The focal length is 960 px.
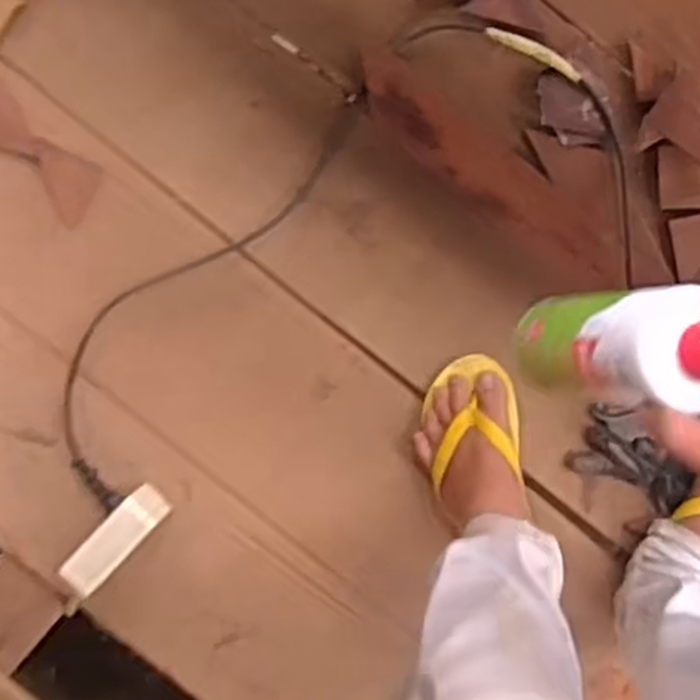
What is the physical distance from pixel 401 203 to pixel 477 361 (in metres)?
0.18

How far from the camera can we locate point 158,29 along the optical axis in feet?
3.08

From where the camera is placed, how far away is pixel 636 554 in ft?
3.14

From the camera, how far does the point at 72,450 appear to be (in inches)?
40.53

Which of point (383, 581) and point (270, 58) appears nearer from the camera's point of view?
point (270, 58)

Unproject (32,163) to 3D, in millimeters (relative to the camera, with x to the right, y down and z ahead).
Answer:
(-305, -188, 980)

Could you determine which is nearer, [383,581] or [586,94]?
[586,94]

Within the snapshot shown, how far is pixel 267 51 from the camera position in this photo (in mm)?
928

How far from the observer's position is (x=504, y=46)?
0.88 metres

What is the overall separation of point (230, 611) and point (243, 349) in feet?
0.92

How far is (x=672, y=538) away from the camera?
0.93 m

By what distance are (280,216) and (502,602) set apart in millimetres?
424

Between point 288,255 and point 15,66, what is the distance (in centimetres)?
31.9

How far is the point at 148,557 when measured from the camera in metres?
1.07

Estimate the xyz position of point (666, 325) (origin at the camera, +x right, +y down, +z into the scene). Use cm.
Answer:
(16.3, -1.3, 47.5)

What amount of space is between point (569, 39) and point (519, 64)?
55 mm

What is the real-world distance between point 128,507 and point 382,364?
276 mm

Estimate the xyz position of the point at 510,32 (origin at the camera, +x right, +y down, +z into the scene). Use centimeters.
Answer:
(15.3, -30.5, 87.5)

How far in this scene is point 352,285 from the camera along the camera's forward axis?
98.1 cm

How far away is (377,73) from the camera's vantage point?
2.990 ft
